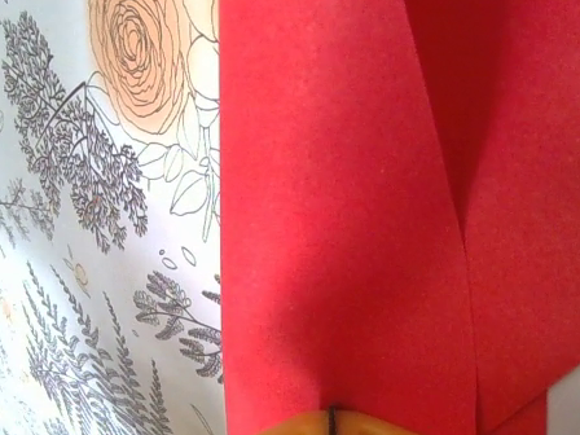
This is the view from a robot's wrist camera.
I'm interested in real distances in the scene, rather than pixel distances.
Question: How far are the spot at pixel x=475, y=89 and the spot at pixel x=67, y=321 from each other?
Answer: ~18.4 cm

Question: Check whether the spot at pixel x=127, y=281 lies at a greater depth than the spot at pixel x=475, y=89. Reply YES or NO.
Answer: YES

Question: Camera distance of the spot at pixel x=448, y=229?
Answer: ~6.2 cm

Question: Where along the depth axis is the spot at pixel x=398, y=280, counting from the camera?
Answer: ~7.0 cm

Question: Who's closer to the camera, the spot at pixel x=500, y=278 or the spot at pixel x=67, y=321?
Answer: the spot at pixel x=500, y=278

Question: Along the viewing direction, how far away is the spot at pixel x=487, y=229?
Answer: ~5.9 cm

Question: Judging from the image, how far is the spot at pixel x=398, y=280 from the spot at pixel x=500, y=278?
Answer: ~1.5 cm

